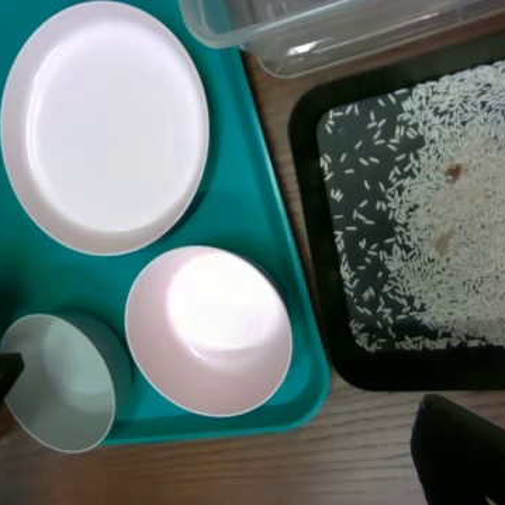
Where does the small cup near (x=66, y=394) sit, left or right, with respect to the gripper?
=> Left, I think.
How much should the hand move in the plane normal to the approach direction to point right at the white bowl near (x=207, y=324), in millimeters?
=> The gripper should go 10 mm right and 125 mm down.
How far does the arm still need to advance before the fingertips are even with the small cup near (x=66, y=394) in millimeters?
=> Close to 256 mm.
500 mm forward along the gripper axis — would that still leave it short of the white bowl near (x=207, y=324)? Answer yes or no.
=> no
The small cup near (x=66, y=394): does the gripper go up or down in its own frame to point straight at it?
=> For pointing at the small cup near (x=66, y=394), the required vertical shift in the tool frame is down.
